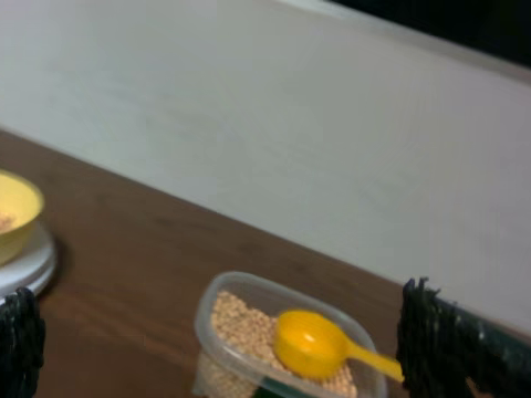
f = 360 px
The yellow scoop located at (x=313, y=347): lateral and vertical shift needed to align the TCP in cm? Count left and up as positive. -8.3, -16.8
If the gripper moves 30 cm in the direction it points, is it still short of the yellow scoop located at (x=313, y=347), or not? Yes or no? No.
